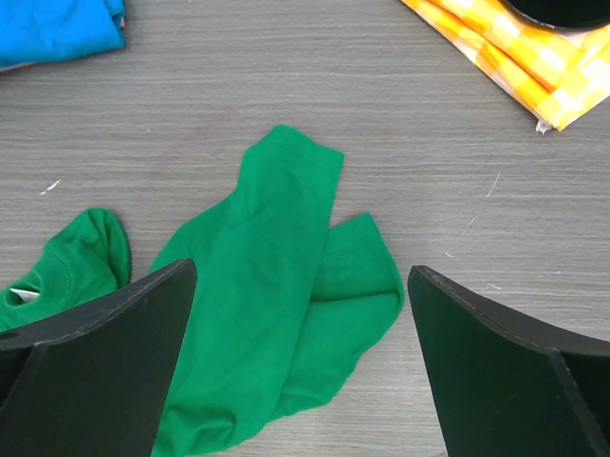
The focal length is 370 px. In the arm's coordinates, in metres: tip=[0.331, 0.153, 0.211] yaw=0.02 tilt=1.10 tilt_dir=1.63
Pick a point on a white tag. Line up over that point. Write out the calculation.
White tag: at (26, 295)
Going straight down, the gripper lands at: (317, 296)
Gap right in the picture ≈ -0.230 m
Gap up in the picture ≈ -0.003 m
Picture right, in the arm's axes = (cos(yaw), sin(yaw)) = (cos(0.02), sin(0.02)) = (1.000, 0.020)
Picture up, in the arm's axes = (-sin(yaw), cos(yaw)) = (-0.020, 1.000)
Move = gap right × picture right + gap up × picture up = -0.230 × (1.000, 0.020) + (-0.003) × (-0.020, 1.000) = (-0.230, -0.008) m
New position = tip + move = (0.331, 0.153) + (-0.230, -0.008) = (0.101, 0.145) m
Distance to move = √((-0.230)² + (-0.008)²) = 0.230 m
Lined up before the move (within 0.02 m)? 0.230 ≥ 0.02, so no
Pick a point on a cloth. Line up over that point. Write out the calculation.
Cloth: at (556, 71)
Going straight down, the gripper lands at: (317, 296)
Gap right in the picture ≈ 0.219 m
Gap up in the picture ≈ 0.202 m
Picture right, in the arm's axes = (cos(yaw), sin(yaw)) = (cos(0.02), sin(0.02)) = (1.000, 0.020)
Picture up, in the arm's axes = (-sin(yaw), cos(yaw)) = (-0.020, 1.000)
Move = gap right × picture right + gap up × picture up = 0.219 × (1.000, 0.020) + 0.202 × (-0.020, 1.000) = (0.215, 0.206) m
New position = tip + move = (0.331, 0.153) + (0.215, 0.206) = (0.546, 0.359) m
Distance to move = √(0.215² + 0.206²) = 0.298 m
Lined up before the move (within 0.02 m)? 0.298 ≥ 0.02, so no
